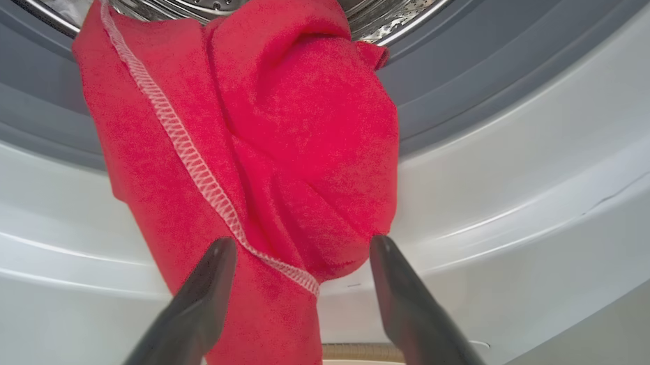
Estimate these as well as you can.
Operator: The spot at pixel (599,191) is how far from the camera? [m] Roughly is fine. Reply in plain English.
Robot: The distance from the camera to the spot at pixel (599,191) is 0.16 metres.
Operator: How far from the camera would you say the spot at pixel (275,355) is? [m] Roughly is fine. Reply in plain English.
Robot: The spot at pixel (275,355) sits 0.14 metres from the camera.
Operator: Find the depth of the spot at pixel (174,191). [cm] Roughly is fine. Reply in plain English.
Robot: From the lens, the spot at pixel (174,191) is about 12 centimetres away.
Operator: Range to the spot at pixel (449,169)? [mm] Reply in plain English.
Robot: In camera coordinates, the spot at pixel (449,169) has a depth of 158 millimetres.
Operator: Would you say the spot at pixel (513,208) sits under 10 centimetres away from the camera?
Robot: No
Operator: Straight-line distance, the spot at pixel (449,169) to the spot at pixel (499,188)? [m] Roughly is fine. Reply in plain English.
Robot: The actual distance between the spot at pixel (449,169) and the spot at pixel (499,188) is close to 0.03 metres.
